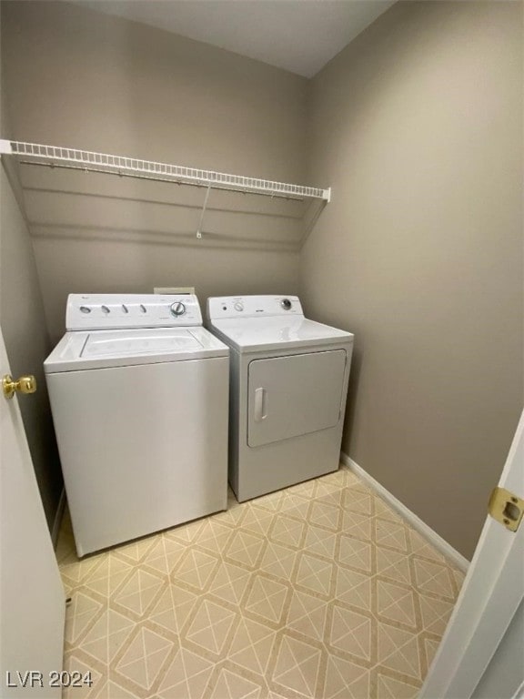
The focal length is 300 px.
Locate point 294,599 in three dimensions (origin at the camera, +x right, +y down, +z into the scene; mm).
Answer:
(133, 1031, 1226)

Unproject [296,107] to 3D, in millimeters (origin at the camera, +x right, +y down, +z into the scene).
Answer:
(234, -1658, 2037)

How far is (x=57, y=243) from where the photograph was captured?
1.63 metres

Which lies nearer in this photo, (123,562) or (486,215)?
(486,215)

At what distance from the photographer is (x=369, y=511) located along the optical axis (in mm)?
1663

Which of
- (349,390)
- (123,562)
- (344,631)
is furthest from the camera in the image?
(349,390)

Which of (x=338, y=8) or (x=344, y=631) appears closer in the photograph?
(x=344, y=631)

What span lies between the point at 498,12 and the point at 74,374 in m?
1.99

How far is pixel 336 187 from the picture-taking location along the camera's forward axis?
1.87 m

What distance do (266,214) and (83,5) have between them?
1329mm

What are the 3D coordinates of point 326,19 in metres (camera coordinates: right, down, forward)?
(0.33, -1.68, 1.52)

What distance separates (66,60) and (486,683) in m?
2.65

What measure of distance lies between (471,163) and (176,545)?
2111 mm

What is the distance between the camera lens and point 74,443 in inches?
46.8

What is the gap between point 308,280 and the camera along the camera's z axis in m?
2.23

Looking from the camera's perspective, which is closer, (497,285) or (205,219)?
(497,285)

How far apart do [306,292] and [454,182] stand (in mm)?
1175

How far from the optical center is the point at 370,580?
4.28 feet

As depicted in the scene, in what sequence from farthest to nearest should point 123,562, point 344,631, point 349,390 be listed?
point 349,390 > point 123,562 > point 344,631

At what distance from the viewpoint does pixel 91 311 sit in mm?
1581

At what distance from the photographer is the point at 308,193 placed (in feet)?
6.70

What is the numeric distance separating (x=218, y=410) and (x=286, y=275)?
130 cm

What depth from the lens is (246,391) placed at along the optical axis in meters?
1.48
